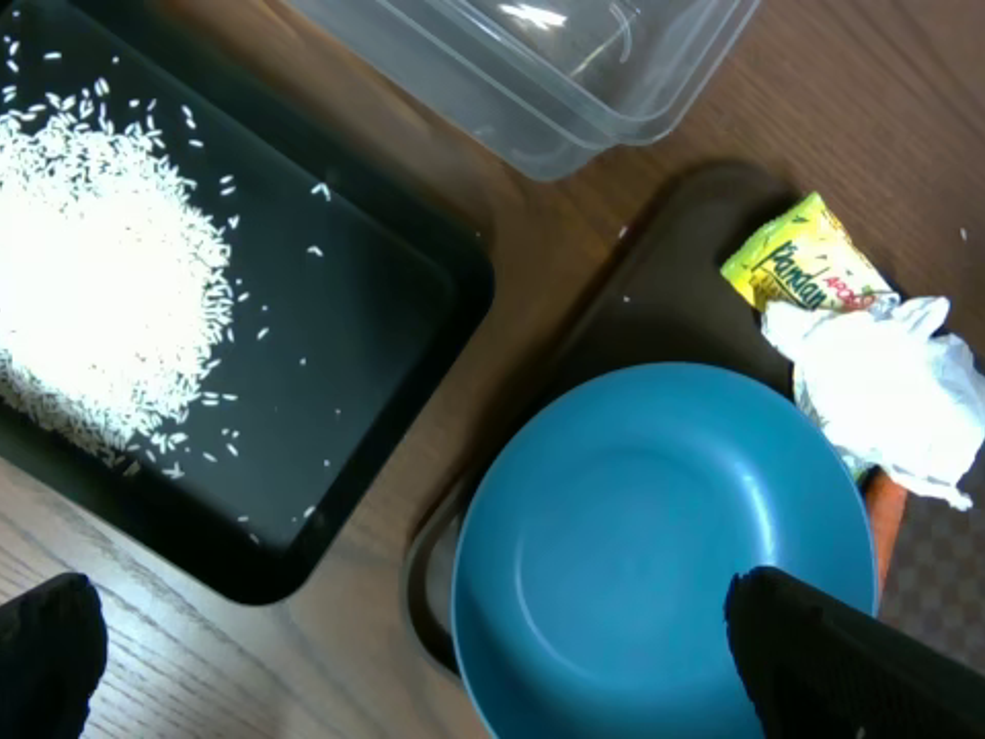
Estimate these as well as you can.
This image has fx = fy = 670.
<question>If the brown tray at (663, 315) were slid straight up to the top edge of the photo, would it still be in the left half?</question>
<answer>no</answer>
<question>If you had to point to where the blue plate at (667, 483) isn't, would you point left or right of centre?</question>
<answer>left</answer>
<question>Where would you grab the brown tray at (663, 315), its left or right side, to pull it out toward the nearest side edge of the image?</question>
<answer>right</answer>
